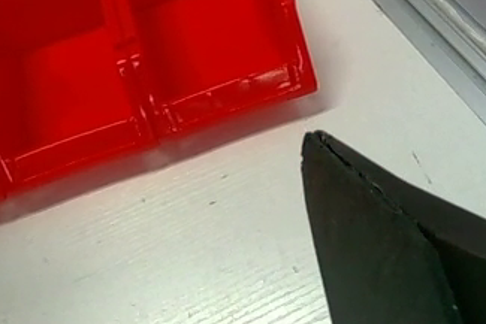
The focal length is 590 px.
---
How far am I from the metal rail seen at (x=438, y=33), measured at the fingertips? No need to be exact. 16 inches
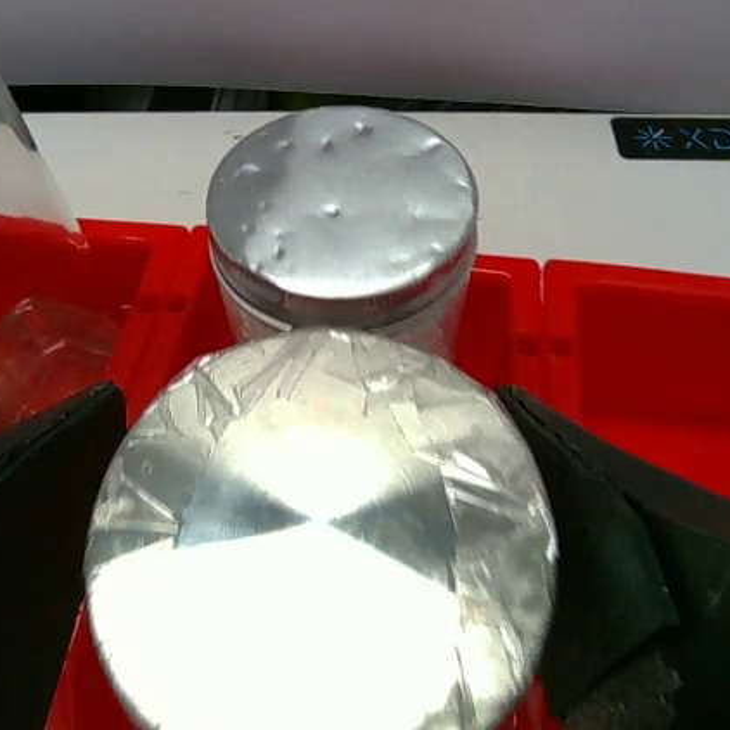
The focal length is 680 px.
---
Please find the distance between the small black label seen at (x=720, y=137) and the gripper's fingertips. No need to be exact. 13 inches
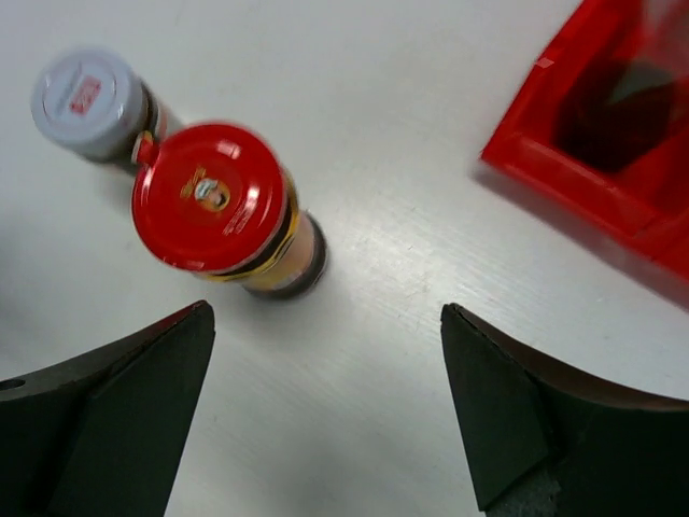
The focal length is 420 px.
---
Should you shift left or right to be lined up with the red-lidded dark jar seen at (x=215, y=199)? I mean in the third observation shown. left
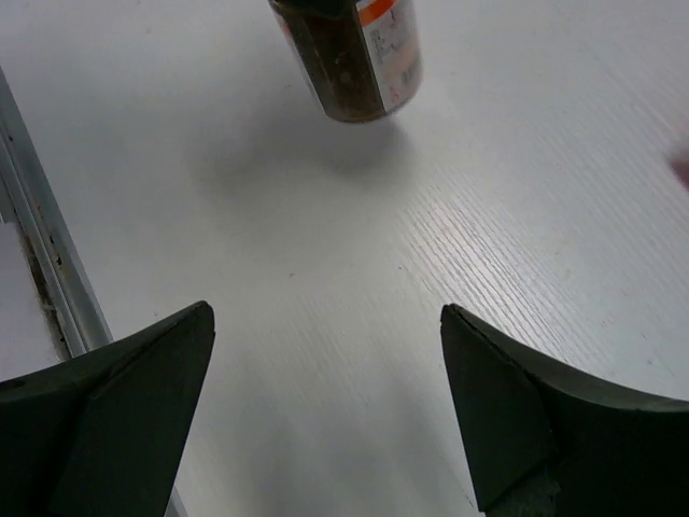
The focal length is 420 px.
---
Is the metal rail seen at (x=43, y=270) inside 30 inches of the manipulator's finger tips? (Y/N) Y
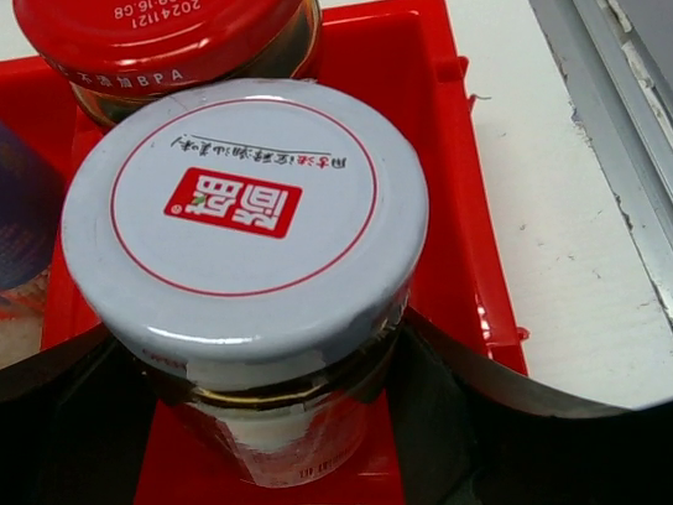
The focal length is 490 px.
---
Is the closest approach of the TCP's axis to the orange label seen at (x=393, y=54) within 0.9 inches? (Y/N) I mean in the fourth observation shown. N
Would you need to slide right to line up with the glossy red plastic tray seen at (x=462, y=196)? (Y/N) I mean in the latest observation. Y
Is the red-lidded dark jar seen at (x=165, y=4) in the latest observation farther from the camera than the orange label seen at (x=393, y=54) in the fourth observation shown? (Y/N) N
